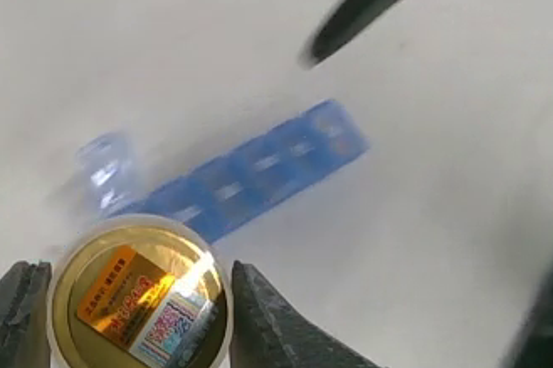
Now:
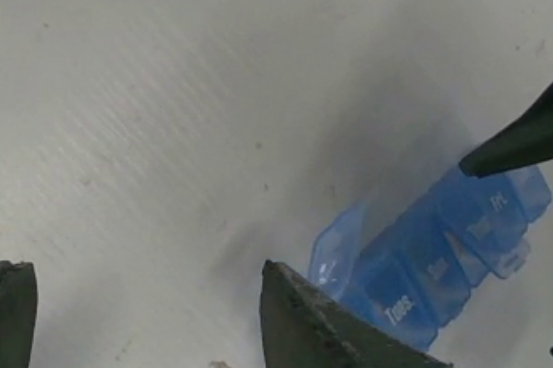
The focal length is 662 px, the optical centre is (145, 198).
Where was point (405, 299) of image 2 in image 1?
[192, 209]
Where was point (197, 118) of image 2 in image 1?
[52, 101]
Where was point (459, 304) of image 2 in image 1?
[247, 216]
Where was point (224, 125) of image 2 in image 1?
[73, 105]
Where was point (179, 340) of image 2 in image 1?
[22, 232]
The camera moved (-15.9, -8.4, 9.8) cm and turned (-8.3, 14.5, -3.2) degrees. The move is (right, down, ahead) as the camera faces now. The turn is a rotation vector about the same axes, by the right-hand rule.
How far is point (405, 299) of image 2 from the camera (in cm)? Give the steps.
Match in image 1: (192, 209)
Lens distortion: small
Without the rotation = (192, 209) rotated by (8.3, -14.5, 3.2) degrees = (25, 110)
Parallax in x = 25 - 405 = -380 px
Pixels from centre = 25 - 145 = -120 px
Depth = (focal length * move right - pixels from centre * move ahead) / parallax = (662 * (-15.9) - (-120) * 9.8) / (-380) = (-10525.8 - (-1176)) / (-380) = -9349.8 / (-380) = 24.6 cm
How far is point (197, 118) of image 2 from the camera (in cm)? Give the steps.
Match in image 1: (52, 101)
Lens distortion: small
Without the rotation = (52, 101) rotated by (8.3, -14.5, 3.2) degrees = (-127, -22)
Parallax in x = -127 - 197 = -324 px
Pixels from centre = -127 - 145 = -272 px
Depth = (focal length * move right - pixels from centre * move ahead) / parallax = (662 * (-15.9) - (-272) * 9.8) / (-324) = (-10525.8 - (-2665.6)) / (-324) = -7860.2 / (-324) = 24.3 cm
